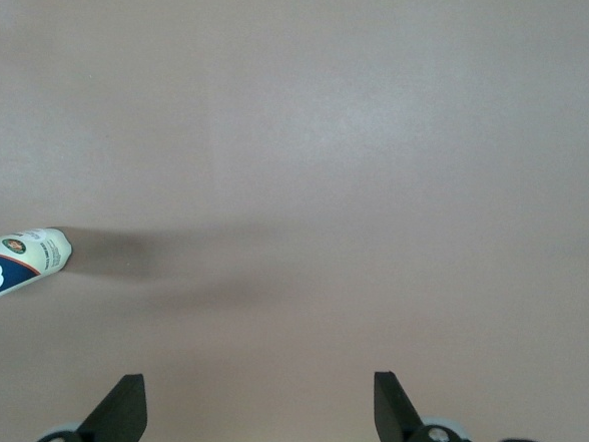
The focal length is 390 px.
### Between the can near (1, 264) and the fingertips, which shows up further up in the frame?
the can near (1, 264)

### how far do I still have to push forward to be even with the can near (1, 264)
about 12.0 in

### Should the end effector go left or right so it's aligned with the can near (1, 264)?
left

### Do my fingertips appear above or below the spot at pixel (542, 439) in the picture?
above

